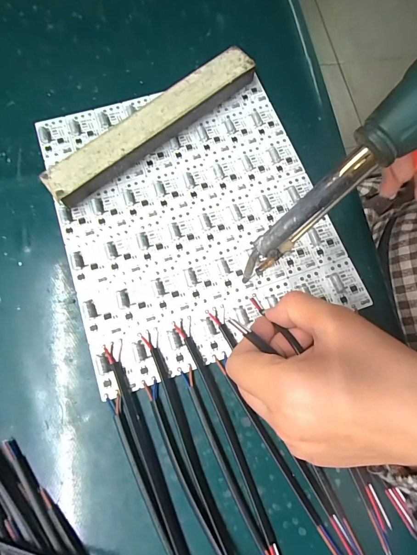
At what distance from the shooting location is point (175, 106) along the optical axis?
0.855ft

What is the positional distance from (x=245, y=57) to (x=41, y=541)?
379mm

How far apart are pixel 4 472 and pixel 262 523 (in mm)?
163

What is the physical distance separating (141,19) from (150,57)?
1.90 inches

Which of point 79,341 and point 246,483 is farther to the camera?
point 79,341

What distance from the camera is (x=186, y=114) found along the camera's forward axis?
262mm

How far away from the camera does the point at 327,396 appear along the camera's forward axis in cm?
15.3

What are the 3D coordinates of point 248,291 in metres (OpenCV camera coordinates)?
(0.030, 0.011, 0.242)

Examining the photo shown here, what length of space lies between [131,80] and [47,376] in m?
0.27

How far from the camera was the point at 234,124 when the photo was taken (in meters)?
0.28

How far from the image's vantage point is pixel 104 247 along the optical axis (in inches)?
9.59

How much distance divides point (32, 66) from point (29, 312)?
23.7cm

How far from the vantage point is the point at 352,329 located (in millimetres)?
171

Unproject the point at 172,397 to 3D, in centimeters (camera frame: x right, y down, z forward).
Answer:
(-2.4, 8.2, 22.0)

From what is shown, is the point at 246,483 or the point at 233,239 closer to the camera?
the point at 246,483

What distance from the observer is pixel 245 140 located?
0.28 meters

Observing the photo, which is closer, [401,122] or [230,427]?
[401,122]

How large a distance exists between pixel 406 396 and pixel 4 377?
242mm

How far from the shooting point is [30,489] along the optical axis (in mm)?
201

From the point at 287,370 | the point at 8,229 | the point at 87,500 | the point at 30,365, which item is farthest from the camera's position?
the point at 8,229

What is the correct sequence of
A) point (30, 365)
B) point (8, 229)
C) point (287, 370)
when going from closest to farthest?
point (287, 370) → point (30, 365) → point (8, 229)

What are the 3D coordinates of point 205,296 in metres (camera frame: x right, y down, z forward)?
(-0.002, 0.014, 0.240)

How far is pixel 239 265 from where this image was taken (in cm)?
24.8
